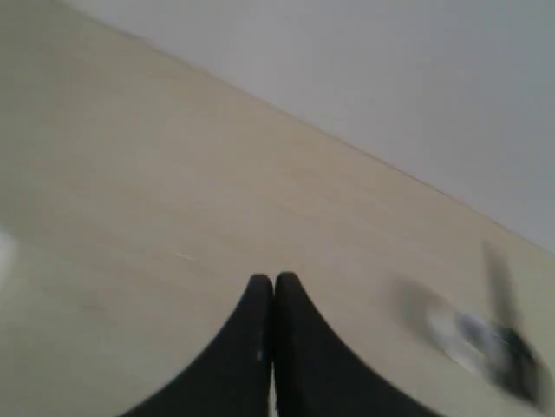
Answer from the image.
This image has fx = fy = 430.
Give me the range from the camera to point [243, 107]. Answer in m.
Somewhere near 0.666 m.
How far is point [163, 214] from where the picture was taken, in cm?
Point [163, 214] sits about 53.2 cm away.
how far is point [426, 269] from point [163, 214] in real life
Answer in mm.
My estimate is 389 mm.
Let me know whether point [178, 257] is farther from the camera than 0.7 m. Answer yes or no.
no
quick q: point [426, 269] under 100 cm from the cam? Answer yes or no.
yes
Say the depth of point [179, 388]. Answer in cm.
The camera is 6.6 cm from point [179, 388].
